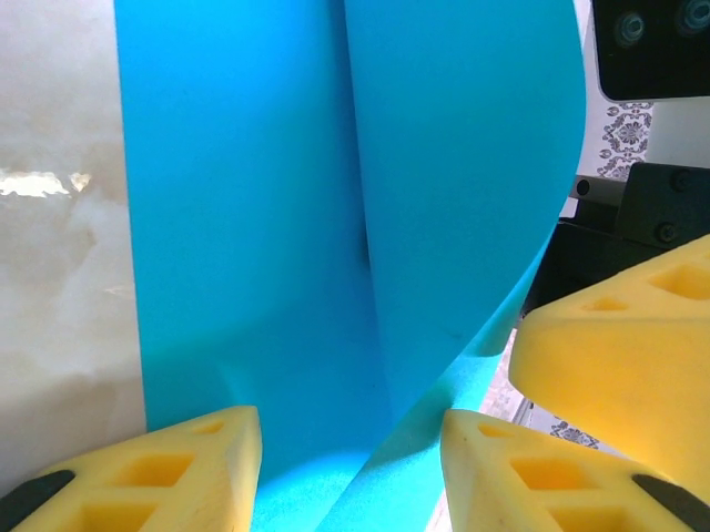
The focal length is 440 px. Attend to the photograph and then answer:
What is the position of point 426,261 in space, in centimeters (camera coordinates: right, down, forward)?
(1.8, -0.2, 10.1)

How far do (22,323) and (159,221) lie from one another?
0.085 ft

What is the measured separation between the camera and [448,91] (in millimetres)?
90

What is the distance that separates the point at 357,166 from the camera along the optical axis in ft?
0.404

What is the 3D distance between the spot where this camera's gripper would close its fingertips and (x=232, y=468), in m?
0.028

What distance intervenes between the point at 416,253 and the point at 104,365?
6.7 centimetres

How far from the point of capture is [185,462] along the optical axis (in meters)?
0.070

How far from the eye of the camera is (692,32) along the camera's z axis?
0.362ft

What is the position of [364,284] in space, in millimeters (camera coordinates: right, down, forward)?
(5, 4, 132)

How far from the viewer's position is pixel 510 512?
5.7 centimetres

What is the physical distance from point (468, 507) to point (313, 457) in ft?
0.184

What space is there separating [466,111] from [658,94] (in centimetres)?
7.3

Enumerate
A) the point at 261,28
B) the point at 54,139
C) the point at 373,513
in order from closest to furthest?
the point at 54,139, the point at 261,28, the point at 373,513

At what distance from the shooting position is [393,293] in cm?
11.0

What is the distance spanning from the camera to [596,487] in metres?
0.062

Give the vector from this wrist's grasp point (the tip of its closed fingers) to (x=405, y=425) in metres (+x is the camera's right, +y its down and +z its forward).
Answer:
(0.012, 0.000, 0.002)

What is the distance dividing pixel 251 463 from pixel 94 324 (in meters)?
0.040

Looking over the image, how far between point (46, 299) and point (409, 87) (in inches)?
3.11

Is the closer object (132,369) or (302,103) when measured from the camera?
(132,369)

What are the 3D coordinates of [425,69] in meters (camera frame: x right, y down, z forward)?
(0.016, -0.042, 0.091)

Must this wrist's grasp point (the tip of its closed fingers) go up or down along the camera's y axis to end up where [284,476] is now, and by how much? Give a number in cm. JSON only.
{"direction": "down", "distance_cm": 1.9}

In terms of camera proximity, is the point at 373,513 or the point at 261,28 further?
the point at 373,513

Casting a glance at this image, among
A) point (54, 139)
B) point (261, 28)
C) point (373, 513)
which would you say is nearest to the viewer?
point (54, 139)

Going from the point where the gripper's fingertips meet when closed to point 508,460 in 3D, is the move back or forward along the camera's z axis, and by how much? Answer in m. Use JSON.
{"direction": "back", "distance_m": 0.026}

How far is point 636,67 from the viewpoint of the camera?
121 millimetres

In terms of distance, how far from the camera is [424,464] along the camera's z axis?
0.353 ft

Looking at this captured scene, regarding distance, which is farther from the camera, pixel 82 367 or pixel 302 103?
pixel 302 103
